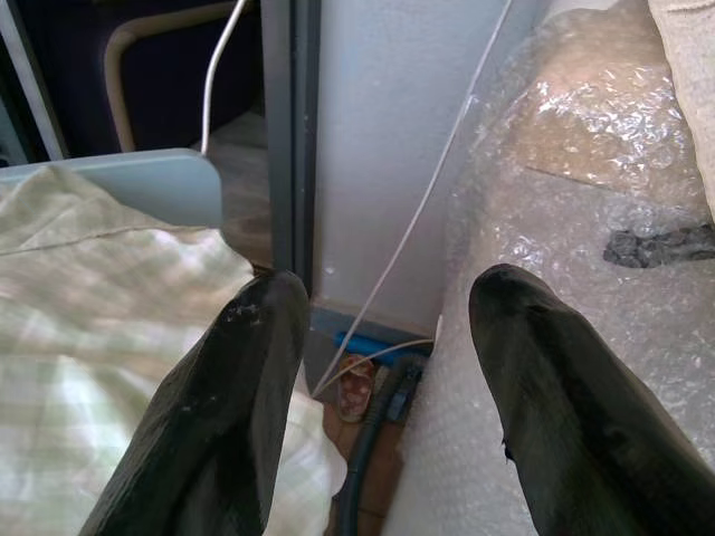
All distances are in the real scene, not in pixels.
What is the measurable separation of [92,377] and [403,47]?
0.685 metres

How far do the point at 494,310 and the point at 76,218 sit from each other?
355 mm

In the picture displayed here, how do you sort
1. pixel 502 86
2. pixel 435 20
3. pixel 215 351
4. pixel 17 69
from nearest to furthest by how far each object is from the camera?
pixel 215 351
pixel 502 86
pixel 435 20
pixel 17 69

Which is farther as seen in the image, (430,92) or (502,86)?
(430,92)

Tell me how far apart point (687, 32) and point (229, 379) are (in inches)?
9.80

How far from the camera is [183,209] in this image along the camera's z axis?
51.3 centimetres

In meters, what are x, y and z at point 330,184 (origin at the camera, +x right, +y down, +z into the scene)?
(-0.063, -0.161, 0.907)

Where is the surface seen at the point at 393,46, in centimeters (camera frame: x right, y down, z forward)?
(5.2, -35.8, 73.9)

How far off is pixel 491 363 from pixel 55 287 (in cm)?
27.5

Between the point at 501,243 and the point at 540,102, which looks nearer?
the point at 540,102

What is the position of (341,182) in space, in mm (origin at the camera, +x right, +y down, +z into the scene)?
(-40, -164, 899)

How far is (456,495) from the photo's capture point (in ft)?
1.189

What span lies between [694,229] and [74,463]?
0.311 meters

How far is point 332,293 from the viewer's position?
1.045 metres

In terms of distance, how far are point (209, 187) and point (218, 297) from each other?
23.3 cm

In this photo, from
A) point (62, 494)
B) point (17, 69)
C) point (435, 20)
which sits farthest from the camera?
point (17, 69)

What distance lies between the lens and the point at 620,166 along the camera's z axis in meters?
0.219

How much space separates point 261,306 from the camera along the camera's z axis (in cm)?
7.7

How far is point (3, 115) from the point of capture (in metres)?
0.976

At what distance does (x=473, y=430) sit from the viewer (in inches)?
12.61

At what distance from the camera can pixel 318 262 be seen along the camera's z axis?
100.9 centimetres

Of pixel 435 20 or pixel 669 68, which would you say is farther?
pixel 435 20

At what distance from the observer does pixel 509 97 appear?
247mm
